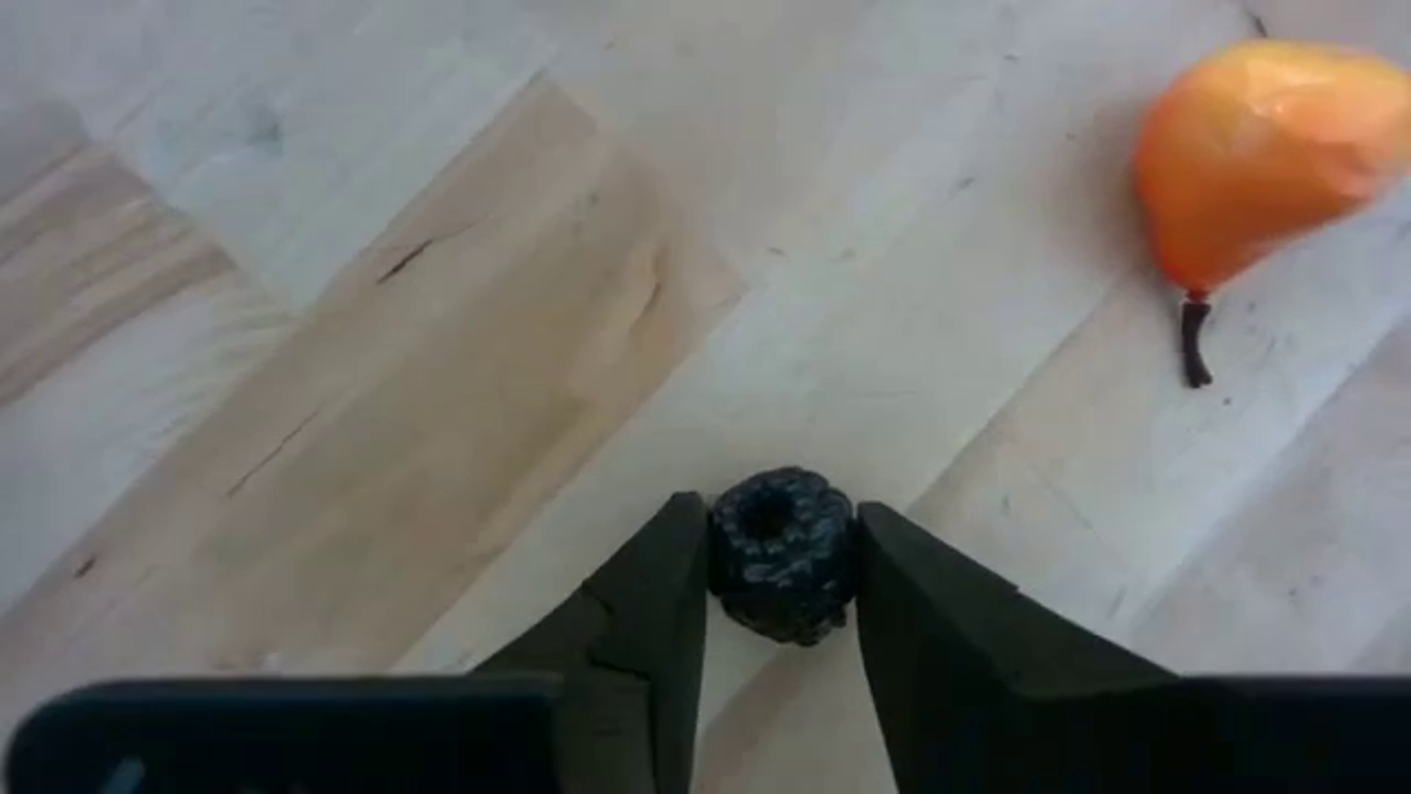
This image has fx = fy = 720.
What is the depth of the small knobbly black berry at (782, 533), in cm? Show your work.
Physical size ≈ 2.4 cm
Endpoints: (782, 468), (782, 642)
Size in the image = 642 − 468 = 174 px
Depth = focal length × physical size / size in the image = 720 × 2.4 / 174 = 9.9 cm
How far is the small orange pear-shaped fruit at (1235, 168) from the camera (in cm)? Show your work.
Physical size ≈ 2.7 cm
Endpoints: (1160, 98), (1303, 232)
Size in the image = √((1303 − 1160)² + (232 − 98)²) = 196 px
Depth = focal length × physical size / size in the image = 720 × 2.7 / 196 = 9.9 cm
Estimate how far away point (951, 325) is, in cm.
11.4
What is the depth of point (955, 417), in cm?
11.6
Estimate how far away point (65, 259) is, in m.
0.09
